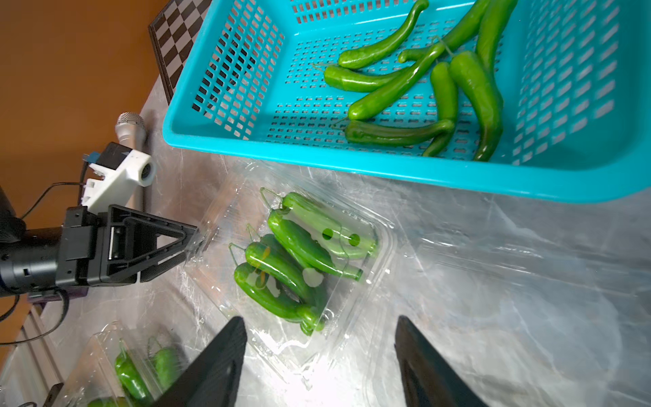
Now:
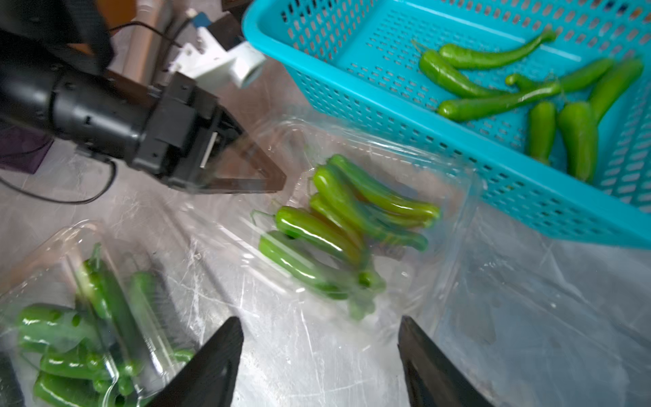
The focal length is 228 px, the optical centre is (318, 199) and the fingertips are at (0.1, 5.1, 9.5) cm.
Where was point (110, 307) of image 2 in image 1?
[142, 387]
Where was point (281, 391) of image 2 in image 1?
out of view
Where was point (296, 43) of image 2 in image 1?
[216, 119]
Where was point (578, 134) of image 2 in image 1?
[469, 83]
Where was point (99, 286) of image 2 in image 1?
[129, 373]
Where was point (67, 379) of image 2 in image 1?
out of view
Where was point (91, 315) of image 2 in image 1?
[130, 399]
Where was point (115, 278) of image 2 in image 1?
[140, 362]
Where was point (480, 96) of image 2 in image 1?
[384, 84]
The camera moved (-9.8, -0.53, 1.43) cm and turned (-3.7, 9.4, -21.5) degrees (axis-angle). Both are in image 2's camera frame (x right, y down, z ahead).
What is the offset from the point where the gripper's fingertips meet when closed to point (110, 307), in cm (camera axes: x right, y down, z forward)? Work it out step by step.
Same point in image 1: (142, 387)
Lens distortion: small
With the camera's turn undone = (142, 387) rotated by (3.7, -9.4, 21.5) degrees = (17, 301)
Shift in x = 17 − 110 = -93 px
Pixels from centre = 17 − 318 = -301 px
Depth = (focal length × move right − pixels from centre × move ahead) ÷ shift = (228 × (-9.8) − (-301) × 1.43) ÷ (-93) = (-2234.4 − (-430.43)) ÷ (-93) = -1803.97 ÷ (-93) = 19.4 cm
Right of the camera ≈ -17.7 cm
Down from the camera ≈ 8.7 cm
From the fingertips = (right, down, depth) − fingertips = (-17.7, 8.7, 19.4) − (0.1, 5.1, 9.5) = (-17.8, 3.6, 9.9) cm
Between the fingers? no
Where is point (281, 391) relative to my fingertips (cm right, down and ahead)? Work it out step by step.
Same point in image 1: out of view, so can't triangulate
Estimated depth ≈ 19.8 cm
Right of the camera ≈ -3.2 cm
Down from the camera ≈ 15.6 cm
From the fingertips = (right, down, depth) − fingertips = (-3.2, 15.6, 19.8) − (0.1, 5.1, 9.5) = (-3.3, 10.5, 10.3) cm
Between the fingers? no
